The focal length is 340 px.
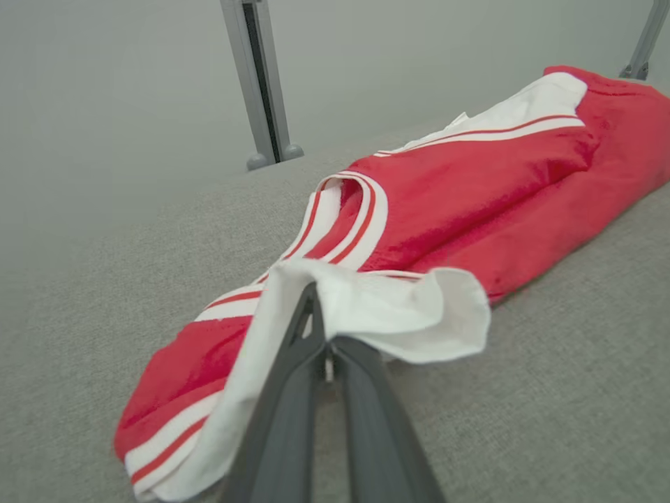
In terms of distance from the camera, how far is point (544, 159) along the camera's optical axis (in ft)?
0.72

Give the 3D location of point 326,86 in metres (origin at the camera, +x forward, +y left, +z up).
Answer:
(0.622, 0.016, 0.294)

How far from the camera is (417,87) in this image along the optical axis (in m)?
0.69

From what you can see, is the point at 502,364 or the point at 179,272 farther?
the point at 179,272

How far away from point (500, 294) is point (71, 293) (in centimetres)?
25.6

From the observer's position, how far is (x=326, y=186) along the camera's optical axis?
25.7 centimetres

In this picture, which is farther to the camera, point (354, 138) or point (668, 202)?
point (354, 138)

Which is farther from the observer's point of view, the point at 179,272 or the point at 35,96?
the point at 35,96

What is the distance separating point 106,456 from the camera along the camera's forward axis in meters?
0.13

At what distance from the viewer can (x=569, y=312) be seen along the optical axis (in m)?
0.16

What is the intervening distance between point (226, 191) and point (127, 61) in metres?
0.34

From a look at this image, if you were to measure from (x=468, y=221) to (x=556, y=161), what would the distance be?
80 millimetres

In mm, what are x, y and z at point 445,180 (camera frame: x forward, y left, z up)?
(223, -71, 46)

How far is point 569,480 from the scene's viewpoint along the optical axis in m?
0.11

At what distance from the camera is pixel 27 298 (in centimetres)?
21.7

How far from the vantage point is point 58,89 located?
46.3 cm

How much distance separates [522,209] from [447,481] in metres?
0.16
